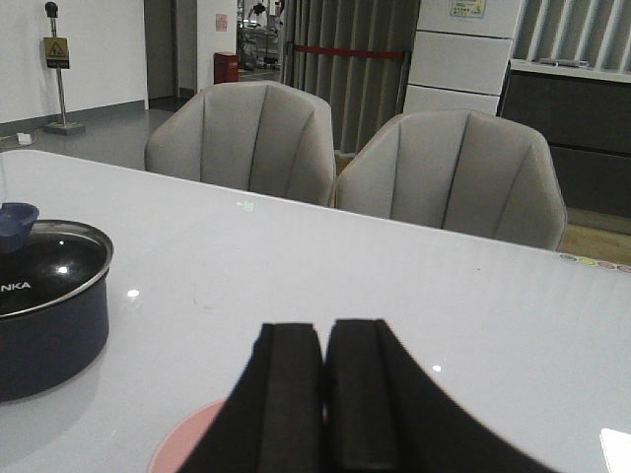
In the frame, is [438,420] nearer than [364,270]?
Yes

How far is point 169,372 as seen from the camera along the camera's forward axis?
460 mm

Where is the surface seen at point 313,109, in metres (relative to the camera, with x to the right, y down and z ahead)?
(-0.015, -0.275, 1.141)

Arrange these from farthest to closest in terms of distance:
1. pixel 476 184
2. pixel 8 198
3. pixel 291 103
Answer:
pixel 291 103
pixel 476 184
pixel 8 198

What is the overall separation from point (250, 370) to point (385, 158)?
1023mm

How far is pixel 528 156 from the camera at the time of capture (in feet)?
3.24

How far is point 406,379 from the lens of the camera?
0.258 feet

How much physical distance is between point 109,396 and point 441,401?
42.6cm

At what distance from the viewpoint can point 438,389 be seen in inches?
3.01

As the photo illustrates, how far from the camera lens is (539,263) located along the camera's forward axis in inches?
29.42

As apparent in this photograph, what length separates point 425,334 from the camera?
55.3cm

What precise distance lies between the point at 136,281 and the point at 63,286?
0.620ft

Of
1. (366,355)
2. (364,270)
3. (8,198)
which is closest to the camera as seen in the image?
(366,355)

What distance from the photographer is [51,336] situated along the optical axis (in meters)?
0.41

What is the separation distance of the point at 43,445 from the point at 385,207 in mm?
834

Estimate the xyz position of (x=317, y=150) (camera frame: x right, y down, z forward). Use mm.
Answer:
(-3, -171, 1086)

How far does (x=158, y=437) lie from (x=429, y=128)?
34.52 inches

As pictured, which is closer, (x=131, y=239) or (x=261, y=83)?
(x=131, y=239)

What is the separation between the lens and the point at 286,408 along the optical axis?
0.245 ft

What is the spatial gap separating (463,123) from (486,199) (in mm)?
181

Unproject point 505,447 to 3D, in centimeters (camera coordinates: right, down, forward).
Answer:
(2.4, 2.8, 6.3)

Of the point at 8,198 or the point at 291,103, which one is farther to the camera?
the point at 291,103

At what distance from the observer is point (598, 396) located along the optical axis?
483 millimetres
